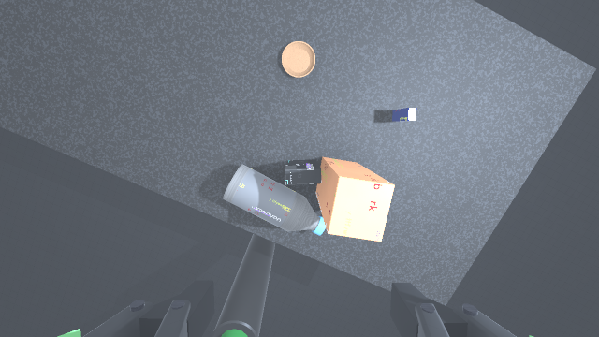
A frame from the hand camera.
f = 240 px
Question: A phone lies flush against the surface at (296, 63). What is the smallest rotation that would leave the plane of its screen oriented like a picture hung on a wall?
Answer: 90°

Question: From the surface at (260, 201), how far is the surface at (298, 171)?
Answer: 0.084 meters

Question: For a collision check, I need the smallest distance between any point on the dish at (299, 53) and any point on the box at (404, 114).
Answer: 0.153 meters

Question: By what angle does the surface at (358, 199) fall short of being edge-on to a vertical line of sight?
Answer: 90°

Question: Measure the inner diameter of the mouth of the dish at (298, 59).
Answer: 0.052 meters

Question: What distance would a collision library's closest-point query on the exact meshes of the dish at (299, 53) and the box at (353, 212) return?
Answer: 0.138 meters

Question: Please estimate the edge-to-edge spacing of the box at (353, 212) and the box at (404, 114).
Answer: 0.093 meters

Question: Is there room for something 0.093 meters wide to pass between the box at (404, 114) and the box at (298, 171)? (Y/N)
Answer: Y

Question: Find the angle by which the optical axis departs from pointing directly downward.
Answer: 10°

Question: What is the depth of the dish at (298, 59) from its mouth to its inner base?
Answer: 0.007 meters

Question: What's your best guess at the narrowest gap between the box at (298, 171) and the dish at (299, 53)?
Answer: 0.138 meters

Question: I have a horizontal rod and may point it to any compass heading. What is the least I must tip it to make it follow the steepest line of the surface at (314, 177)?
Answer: 0°

